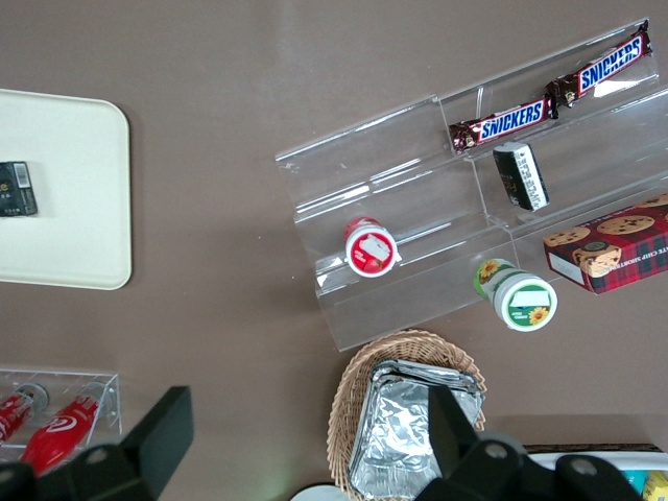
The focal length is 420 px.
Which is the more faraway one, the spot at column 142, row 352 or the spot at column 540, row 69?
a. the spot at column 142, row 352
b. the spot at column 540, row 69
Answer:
a. the spot at column 142, row 352
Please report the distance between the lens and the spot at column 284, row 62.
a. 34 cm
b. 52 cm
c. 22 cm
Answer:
b. 52 cm
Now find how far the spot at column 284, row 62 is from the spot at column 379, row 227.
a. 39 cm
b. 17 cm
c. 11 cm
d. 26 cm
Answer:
d. 26 cm
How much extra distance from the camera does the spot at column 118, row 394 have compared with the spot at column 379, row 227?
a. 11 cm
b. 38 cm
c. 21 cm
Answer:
c. 21 cm
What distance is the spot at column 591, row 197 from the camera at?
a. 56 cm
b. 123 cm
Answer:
a. 56 cm
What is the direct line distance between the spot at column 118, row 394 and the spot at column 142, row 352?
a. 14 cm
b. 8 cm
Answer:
b. 8 cm
